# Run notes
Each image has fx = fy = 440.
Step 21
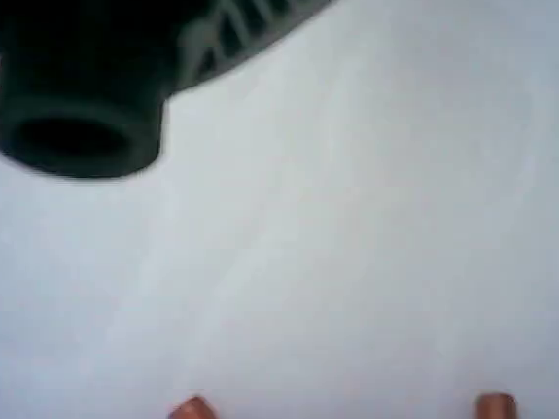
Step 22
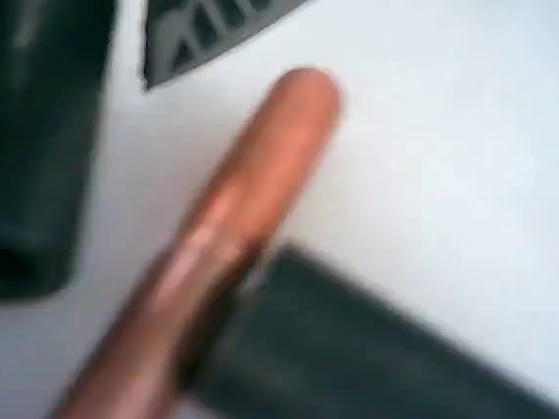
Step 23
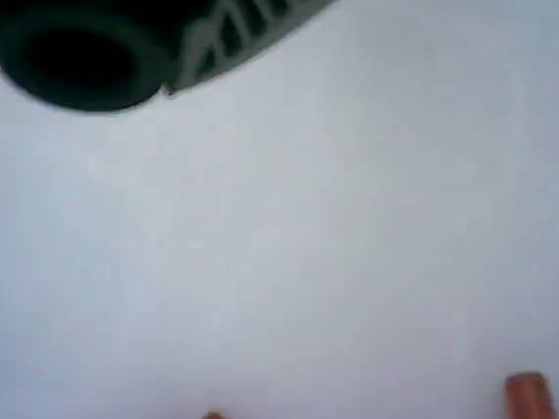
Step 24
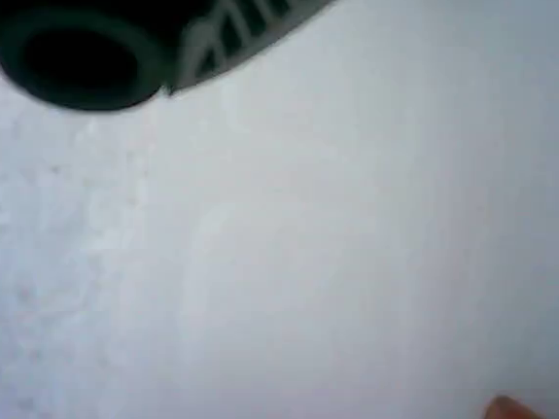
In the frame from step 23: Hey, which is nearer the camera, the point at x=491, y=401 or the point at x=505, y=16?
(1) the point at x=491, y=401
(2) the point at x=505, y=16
2
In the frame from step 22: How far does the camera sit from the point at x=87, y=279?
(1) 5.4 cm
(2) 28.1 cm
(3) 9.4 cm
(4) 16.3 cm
4
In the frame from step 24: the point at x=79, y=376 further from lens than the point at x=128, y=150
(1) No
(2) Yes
2
